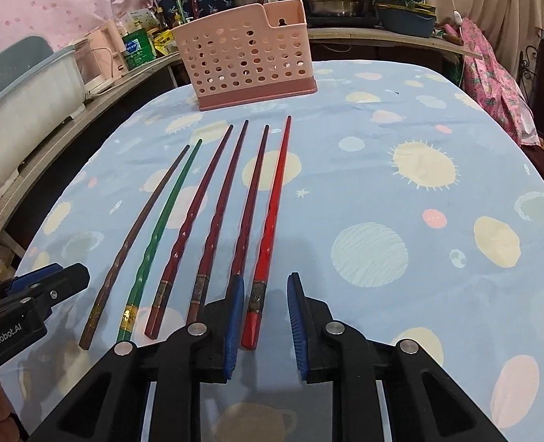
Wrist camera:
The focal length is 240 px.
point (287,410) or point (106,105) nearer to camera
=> Point (287,410).
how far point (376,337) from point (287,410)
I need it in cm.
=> 5.8 cm.
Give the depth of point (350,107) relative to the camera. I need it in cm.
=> 26.3 cm.
